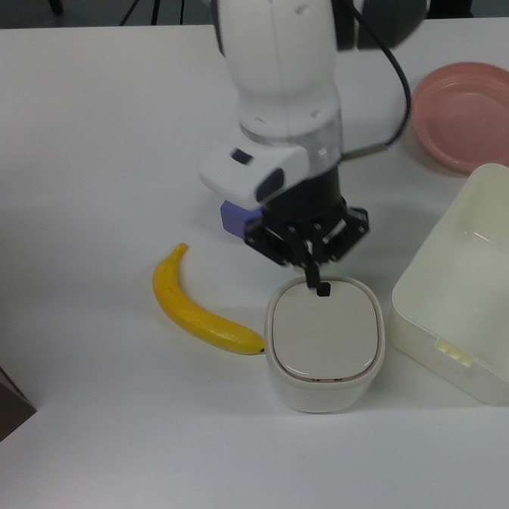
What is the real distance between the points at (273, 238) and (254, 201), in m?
0.15
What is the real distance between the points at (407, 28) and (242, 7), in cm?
16.4
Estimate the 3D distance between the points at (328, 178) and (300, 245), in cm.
9.8
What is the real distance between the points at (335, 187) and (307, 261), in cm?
11.1
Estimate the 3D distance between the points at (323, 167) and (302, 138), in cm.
4.1
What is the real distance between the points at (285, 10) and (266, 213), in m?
0.22
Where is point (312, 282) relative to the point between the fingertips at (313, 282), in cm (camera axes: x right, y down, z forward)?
-0.1, 0.0, -0.6
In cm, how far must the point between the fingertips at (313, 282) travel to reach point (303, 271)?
2.8
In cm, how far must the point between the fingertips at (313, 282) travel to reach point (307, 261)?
4.4
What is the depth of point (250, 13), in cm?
46.5
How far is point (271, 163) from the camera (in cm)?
54.3
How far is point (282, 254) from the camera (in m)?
0.69
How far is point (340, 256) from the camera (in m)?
0.69
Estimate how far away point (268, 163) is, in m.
0.54
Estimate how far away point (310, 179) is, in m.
0.59
